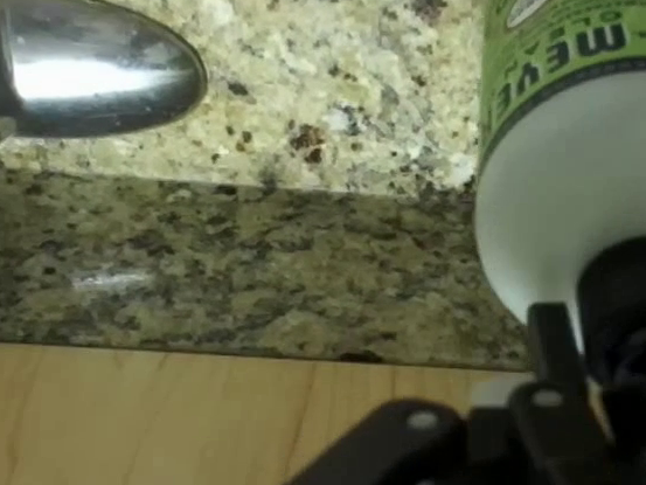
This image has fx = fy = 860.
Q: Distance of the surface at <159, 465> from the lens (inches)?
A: ~9.1in
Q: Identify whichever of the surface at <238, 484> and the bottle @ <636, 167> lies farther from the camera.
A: the surface at <238, 484>
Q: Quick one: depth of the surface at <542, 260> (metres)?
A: ~0.175m
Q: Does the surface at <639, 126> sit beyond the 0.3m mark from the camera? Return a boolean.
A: false
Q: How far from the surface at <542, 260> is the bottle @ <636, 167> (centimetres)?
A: ~2.8cm
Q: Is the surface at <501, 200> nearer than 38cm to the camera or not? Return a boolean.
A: true
